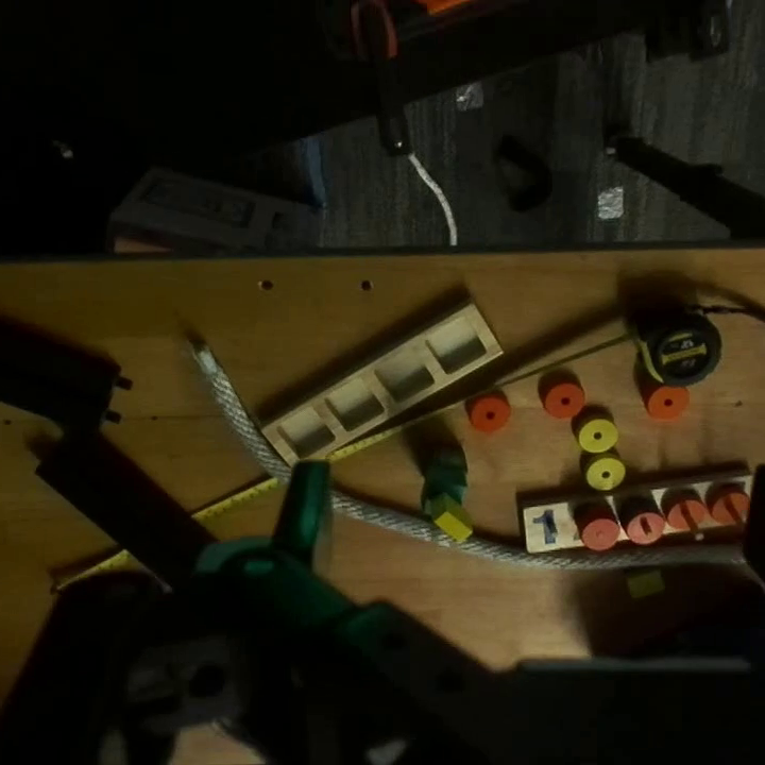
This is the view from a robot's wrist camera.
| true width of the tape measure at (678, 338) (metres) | 0.063 |
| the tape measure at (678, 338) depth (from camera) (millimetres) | 629 |
